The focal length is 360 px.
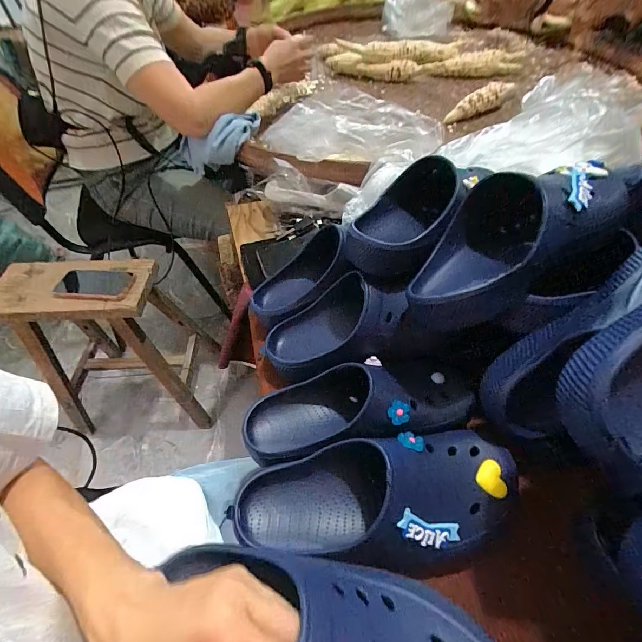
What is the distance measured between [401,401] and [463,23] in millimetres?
1540

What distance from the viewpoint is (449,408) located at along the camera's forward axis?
1.291ft

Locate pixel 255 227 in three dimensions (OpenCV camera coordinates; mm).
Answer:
(-130, -186, 708)

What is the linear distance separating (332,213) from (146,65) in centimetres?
50.6

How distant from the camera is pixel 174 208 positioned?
989mm

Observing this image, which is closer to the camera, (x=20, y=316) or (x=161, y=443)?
(x=20, y=316)

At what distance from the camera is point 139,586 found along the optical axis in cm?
23.7

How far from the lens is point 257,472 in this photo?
1.169 ft

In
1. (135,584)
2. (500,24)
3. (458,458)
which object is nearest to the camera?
(135,584)

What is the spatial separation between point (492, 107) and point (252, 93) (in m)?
0.60

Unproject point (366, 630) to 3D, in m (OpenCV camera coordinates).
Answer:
(0.027, 0.185, 0.213)

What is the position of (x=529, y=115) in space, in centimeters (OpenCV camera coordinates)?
(27.4, -27.1, 46.8)

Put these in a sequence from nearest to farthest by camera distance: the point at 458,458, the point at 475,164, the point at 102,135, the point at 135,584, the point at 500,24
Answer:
1. the point at 135,584
2. the point at 458,458
3. the point at 475,164
4. the point at 102,135
5. the point at 500,24

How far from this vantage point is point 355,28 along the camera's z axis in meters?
1.47

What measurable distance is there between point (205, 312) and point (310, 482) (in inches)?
54.29

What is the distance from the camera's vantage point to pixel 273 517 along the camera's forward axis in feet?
1.15

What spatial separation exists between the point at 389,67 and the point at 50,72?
0.85 meters

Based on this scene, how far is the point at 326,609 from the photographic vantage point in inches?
8.60

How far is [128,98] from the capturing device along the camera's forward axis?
877 millimetres

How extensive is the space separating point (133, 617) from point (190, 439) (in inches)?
37.75

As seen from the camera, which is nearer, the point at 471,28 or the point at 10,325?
the point at 10,325

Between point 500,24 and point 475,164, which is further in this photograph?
point 500,24

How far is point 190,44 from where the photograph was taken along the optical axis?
1084 mm
